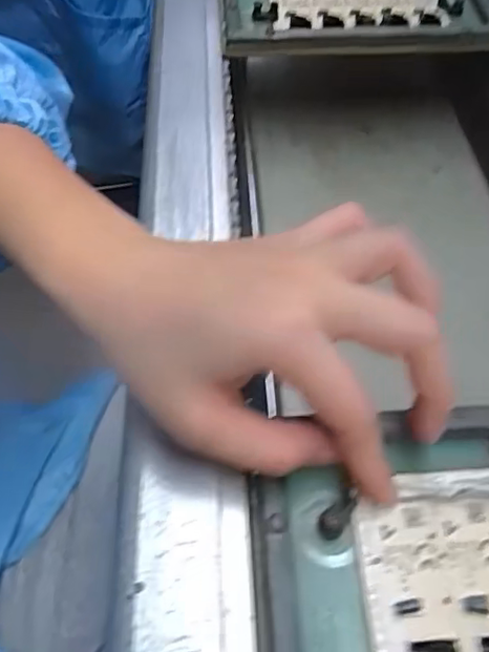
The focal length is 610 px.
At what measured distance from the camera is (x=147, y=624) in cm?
21.8

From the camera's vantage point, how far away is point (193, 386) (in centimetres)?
21.4

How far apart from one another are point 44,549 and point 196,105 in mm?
311

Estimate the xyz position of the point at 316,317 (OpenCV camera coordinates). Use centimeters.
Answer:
(2.4, -0.4, 20.7)

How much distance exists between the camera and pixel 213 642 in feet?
0.713

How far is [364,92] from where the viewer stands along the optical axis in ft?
1.727

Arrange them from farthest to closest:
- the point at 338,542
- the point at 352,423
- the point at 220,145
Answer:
1. the point at 220,145
2. the point at 338,542
3. the point at 352,423

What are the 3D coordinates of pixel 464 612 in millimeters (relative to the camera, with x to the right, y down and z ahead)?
(77, 99, 227)

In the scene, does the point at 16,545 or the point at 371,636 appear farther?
the point at 16,545

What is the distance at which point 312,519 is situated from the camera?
242 mm

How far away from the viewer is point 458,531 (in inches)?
9.48

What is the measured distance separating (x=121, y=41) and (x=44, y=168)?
636 millimetres

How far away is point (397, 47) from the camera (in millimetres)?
404

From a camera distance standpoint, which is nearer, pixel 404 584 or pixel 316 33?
pixel 404 584

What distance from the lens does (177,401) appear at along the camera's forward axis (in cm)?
21.6

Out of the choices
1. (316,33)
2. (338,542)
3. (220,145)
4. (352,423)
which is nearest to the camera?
(352,423)

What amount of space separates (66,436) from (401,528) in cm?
29.2

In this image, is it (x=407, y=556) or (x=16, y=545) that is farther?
(x=16, y=545)

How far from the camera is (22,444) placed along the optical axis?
1.505 ft

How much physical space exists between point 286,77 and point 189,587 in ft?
1.466

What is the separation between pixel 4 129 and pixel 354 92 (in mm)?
352

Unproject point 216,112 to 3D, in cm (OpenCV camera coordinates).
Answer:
(-1.7, -13.4, 36.6)

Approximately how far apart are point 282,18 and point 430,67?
0.509 ft
